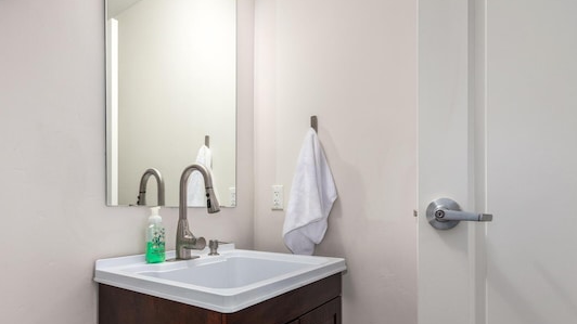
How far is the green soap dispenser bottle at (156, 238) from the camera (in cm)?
110.9
